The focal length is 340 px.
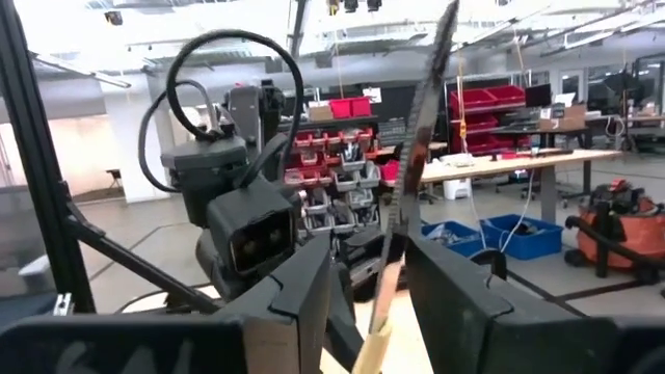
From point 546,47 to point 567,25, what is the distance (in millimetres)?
340

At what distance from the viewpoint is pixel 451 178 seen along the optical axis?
2261 mm

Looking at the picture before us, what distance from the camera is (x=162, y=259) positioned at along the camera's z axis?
3069 mm

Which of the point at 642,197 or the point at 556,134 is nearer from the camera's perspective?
the point at 642,197

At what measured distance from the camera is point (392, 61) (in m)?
4.82

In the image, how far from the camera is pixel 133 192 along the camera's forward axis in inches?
196.09

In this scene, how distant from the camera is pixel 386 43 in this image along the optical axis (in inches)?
186.20

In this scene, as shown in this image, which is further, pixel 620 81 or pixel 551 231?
pixel 620 81

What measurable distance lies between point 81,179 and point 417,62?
5057 mm

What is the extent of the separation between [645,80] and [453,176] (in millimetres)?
4470

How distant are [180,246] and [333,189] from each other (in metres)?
1.99

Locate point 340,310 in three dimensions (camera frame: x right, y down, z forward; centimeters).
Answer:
(0.4, 7.3, 20.2)

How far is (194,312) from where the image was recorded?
0.63m

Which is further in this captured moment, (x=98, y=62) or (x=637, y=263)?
(x=98, y=62)

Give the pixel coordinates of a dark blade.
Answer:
(418, 136)

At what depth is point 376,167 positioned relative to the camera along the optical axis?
7.239ft

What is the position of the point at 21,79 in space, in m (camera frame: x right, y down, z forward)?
(-0.471, -0.165, 0.503)

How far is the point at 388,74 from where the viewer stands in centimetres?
484.6
